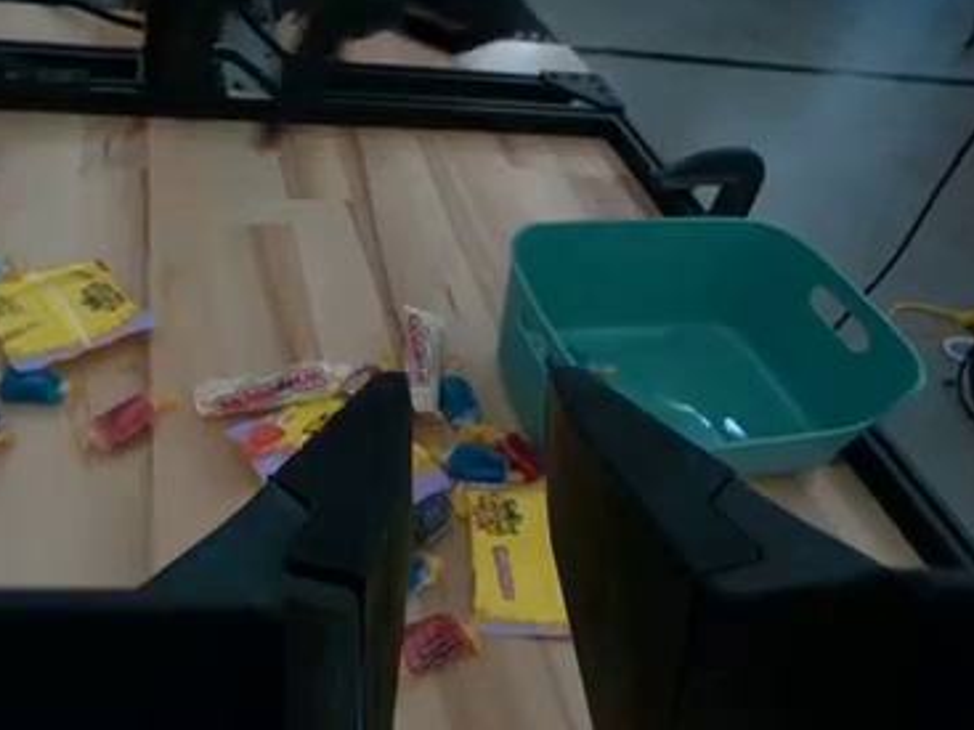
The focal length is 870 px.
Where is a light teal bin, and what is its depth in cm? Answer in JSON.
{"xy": [680, 303], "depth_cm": 55.1}
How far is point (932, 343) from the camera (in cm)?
205.0
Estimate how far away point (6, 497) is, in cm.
38.1
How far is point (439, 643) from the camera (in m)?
0.36
